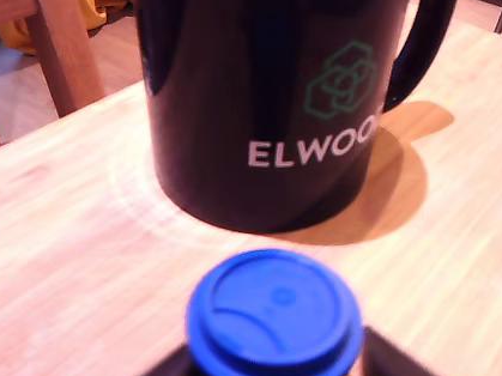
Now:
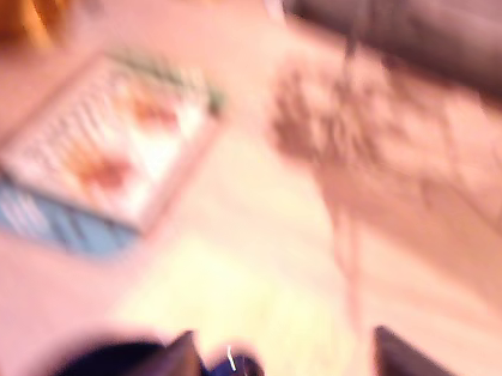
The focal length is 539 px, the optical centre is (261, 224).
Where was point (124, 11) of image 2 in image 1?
out of view
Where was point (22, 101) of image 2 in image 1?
hidden
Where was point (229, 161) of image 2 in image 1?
hidden
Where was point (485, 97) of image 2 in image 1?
out of view
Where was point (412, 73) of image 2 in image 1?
out of view
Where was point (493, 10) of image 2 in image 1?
out of view
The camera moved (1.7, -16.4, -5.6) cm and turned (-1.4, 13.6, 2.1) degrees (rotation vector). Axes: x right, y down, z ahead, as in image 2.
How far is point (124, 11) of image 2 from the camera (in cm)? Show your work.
In image 1: out of view, so can't triangulate
Estimated depth ≈ 193.5 cm
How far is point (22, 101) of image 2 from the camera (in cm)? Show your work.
In image 1: hidden, so can't triangulate
Estimated depth ≈ 149.7 cm
